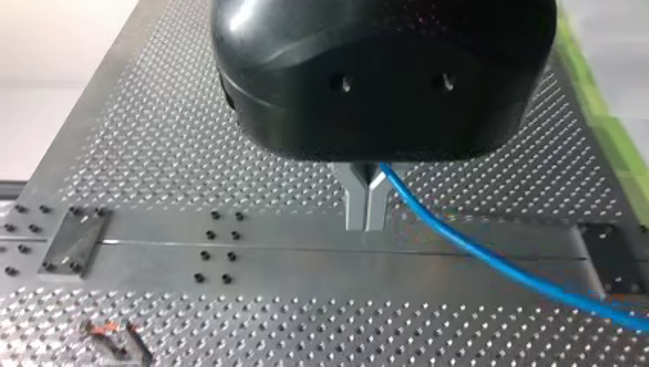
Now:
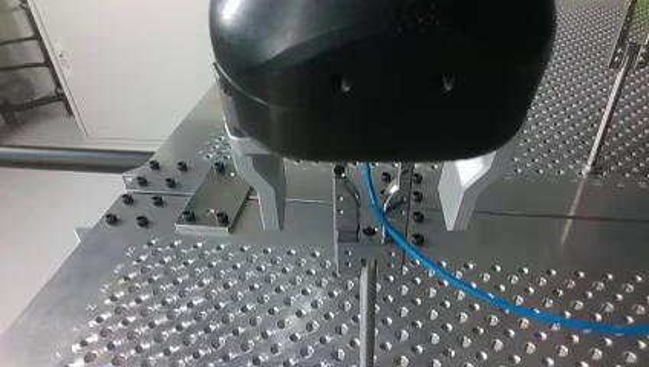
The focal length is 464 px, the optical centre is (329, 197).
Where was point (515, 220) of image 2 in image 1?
[302, 254]
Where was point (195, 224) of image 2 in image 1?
[52, 271]
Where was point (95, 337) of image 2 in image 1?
out of view
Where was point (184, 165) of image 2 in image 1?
[45, 208]
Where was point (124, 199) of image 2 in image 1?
out of view
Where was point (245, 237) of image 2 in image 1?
[95, 283]
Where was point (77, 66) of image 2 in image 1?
out of view
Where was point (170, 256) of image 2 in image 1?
[33, 304]
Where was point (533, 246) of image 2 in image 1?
[308, 279]
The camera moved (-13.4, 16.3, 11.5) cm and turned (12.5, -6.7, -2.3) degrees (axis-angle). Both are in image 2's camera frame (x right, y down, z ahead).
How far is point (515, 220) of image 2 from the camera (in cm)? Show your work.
Match in image 1: (302, 254)
Lens distortion: small
Without the rotation = (302, 254) rotated by (-12.5, 6.7, 2.3) degrees = (352, 361)
Shift in x = 352 − 515 = -163 px
Pixels from centre = 352 − 329 = 23 px
Depth = (focal length × move right − pixels from centre × move ahead) ÷ shift = (464 × (-13.4) − 23 × 11.5) ÷ (-163) = (-6217.6 − 264.5) ÷ (-163) = -6482.1 ÷ (-163) = 39.8 cm
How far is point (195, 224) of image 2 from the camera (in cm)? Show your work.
Match in image 1: (52, 271)
Lens distortion: small
Without the rotation = (52, 271) rotated by (-12.5, 6.7, 2.3) degrees = (104, 362)
Shift in y = 362 − 224 = 138 px
Pixels from centre = 362 − 197 = 165 px
Depth = (focal length × move down − pixels from centre × move ahead) ÷ shift = (464 × 16.3 − 165 × 11.5) ÷ 138 = (7563.2 − 1897.5) ÷ 138 = 5665.7 ÷ 138 = 41.1 cm
